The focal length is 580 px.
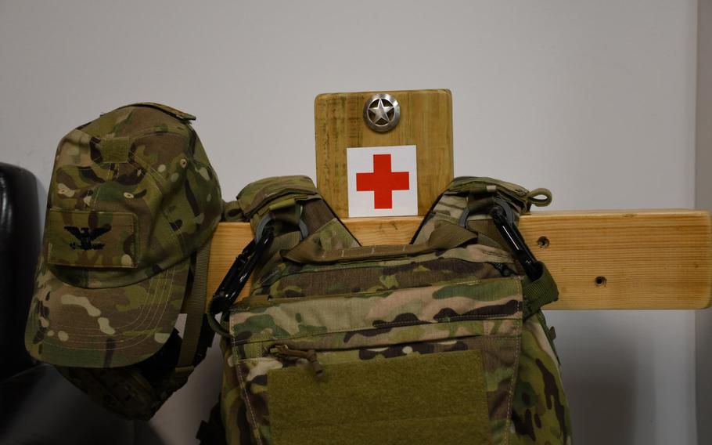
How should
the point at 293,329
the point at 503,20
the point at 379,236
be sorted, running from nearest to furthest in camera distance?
the point at 293,329
the point at 379,236
the point at 503,20

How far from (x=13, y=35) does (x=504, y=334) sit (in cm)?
108

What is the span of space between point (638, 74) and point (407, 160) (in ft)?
1.76

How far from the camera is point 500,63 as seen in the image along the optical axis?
100 centimetres

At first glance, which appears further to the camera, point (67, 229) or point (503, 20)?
point (503, 20)

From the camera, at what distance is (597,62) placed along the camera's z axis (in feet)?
3.23

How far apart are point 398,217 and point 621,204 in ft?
1.71

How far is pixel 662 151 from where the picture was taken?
3.23 ft

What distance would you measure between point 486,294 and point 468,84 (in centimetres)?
56

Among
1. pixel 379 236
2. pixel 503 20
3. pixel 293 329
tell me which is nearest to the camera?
pixel 293 329

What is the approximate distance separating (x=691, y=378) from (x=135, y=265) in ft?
3.11

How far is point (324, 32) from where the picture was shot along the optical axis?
1.03 meters

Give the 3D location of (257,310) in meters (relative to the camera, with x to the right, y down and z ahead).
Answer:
(-0.10, 0.09, 0.57)

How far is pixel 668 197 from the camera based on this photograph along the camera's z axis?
99cm

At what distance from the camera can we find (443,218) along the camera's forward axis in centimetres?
65

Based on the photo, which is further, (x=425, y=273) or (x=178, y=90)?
(x=178, y=90)

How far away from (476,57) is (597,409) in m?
0.66

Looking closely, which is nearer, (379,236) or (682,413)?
(379,236)

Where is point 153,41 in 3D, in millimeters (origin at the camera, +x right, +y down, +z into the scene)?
(-373, -333, 1069)

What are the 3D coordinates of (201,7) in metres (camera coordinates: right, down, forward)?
(-0.28, -0.39, 1.05)

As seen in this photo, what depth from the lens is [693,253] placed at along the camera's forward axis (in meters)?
0.60

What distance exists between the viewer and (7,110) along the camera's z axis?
1.12 meters

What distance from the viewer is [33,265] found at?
108cm
